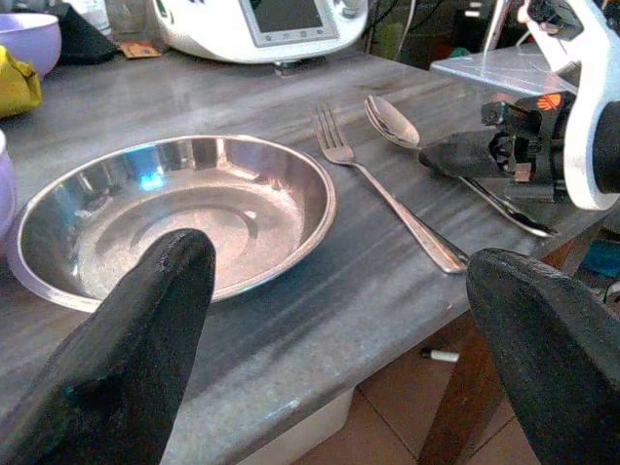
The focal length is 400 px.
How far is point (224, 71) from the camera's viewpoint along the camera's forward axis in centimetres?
52.5

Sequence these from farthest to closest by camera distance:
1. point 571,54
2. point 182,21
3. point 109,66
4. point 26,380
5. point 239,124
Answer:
point 109,66 → point 182,21 → point 239,124 → point 571,54 → point 26,380

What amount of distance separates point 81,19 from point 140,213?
469 millimetres

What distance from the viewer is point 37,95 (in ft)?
1.223

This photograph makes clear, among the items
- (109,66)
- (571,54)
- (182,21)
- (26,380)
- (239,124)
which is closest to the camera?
(26,380)

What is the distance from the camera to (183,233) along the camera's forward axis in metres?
0.091

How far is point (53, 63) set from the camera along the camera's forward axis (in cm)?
48.7

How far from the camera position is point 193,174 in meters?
0.273

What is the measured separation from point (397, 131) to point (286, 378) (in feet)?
0.791

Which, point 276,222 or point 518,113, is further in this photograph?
point 276,222

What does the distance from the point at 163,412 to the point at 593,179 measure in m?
0.207

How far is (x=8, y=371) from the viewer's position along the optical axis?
6.78 inches

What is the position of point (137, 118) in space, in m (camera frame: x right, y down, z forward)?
(-0.173, -0.115, 0.395)

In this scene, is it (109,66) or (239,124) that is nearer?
(239,124)

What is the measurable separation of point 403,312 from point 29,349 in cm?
17.7

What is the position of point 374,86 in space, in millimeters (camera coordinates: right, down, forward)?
(81, -181, 486)

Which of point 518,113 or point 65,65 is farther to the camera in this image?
point 65,65

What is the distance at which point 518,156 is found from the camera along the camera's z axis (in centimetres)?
22.0

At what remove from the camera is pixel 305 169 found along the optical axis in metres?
0.252

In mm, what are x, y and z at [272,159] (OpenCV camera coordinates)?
(-25, -49, 267)

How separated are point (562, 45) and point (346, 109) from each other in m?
0.243

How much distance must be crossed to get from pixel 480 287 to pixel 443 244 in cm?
14.5

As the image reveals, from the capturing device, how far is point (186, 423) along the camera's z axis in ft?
0.506
